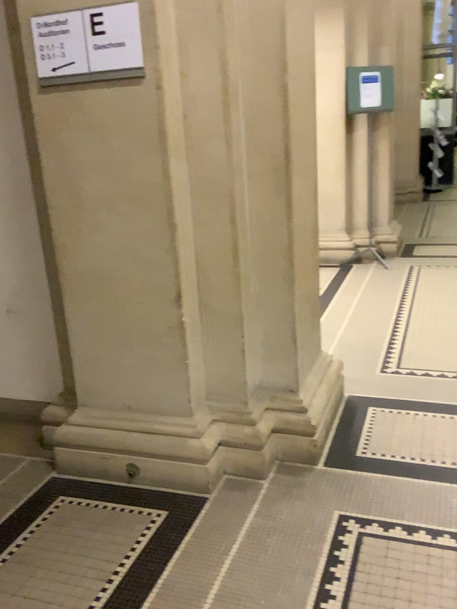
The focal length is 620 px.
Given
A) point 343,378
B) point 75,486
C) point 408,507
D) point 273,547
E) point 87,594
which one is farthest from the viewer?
point 343,378

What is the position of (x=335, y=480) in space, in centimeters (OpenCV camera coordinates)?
(43, 71, 248)

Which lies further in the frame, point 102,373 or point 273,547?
point 102,373

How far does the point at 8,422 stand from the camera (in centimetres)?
316

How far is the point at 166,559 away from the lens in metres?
2.09

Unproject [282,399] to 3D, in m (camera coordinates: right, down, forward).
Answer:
(0.24, 0.42, 2.71)

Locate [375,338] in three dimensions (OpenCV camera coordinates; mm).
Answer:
(954, 217, 3983)

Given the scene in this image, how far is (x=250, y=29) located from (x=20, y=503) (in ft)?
6.65

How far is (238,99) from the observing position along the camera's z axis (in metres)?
2.29

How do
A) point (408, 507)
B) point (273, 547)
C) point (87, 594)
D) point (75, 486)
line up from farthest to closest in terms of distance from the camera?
point (75, 486) → point (408, 507) → point (273, 547) → point (87, 594)

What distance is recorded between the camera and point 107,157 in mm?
2274

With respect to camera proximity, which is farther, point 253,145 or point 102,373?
point 102,373

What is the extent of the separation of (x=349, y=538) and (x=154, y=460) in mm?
833

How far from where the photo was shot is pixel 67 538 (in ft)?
7.29

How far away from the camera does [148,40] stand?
2099mm

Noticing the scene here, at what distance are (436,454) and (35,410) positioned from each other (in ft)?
6.36

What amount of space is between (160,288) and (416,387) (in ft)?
5.31

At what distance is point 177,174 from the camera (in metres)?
2.34

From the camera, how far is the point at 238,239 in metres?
2.42

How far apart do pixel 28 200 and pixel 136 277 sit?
79cm

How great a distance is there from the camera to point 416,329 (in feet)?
13.5

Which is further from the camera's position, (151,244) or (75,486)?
(75,486)

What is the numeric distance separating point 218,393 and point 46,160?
45.2 inches
